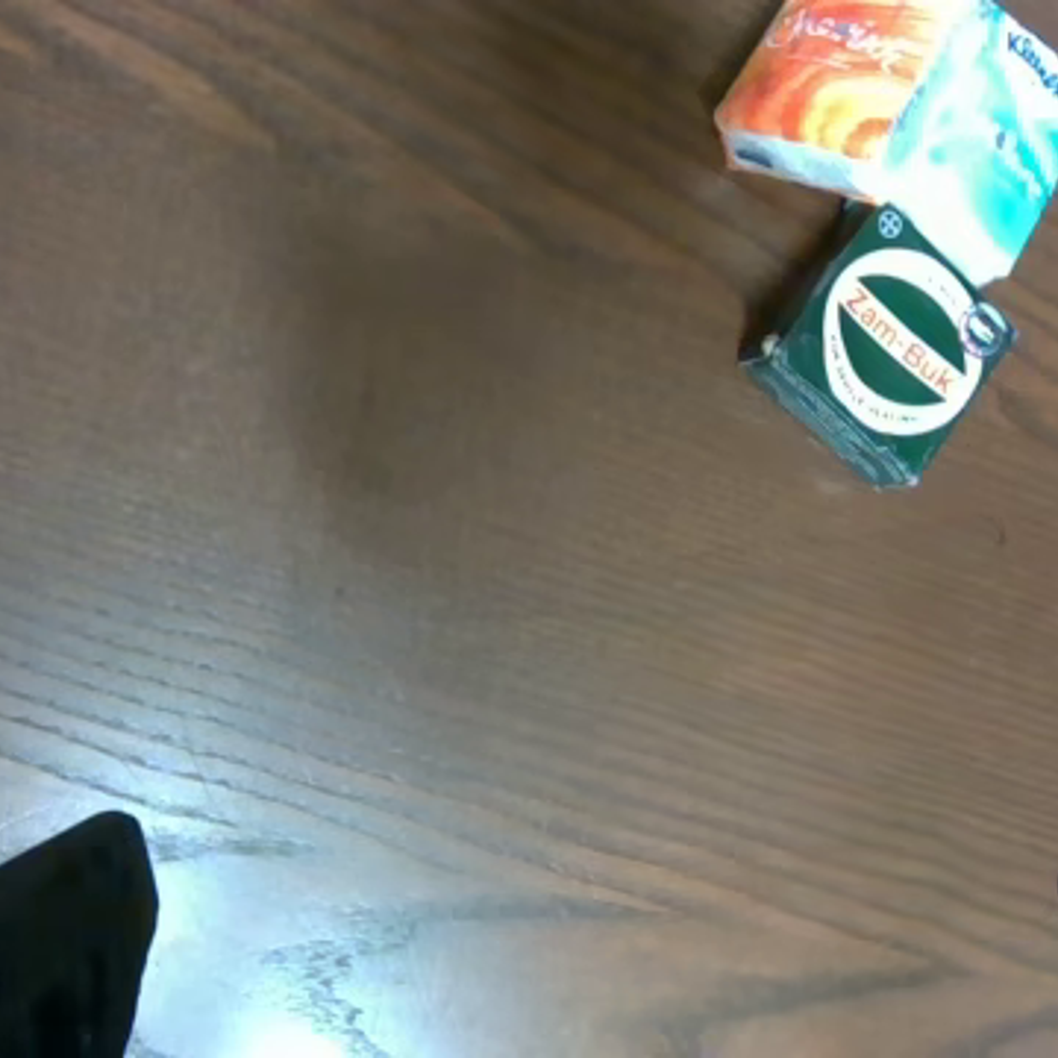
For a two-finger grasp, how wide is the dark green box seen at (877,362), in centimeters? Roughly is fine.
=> About 6 centimeters across.
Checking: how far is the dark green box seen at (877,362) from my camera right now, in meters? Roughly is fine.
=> Roughly 0.28 meters.
